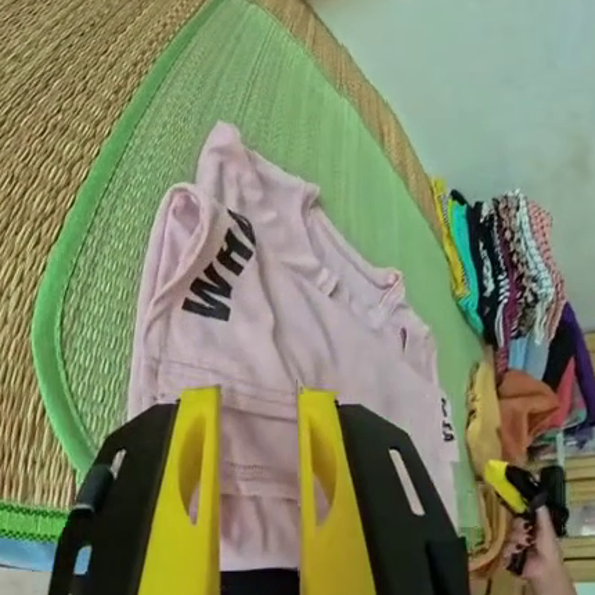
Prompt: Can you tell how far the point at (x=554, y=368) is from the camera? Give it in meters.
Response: Somewhere near 1.379 m.

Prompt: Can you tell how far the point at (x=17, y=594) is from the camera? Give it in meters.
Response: Somewhere near 0.414 m.

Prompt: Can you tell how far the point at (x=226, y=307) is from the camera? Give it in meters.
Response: Somewhere near 0.261 m.

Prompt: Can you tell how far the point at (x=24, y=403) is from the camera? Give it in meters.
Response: Somewhere near 0.144 m.

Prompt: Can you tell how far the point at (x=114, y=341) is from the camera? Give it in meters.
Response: Somewhere near 0.194 m.

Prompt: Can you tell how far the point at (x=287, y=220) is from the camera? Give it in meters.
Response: Somewhere near 0.392 m.

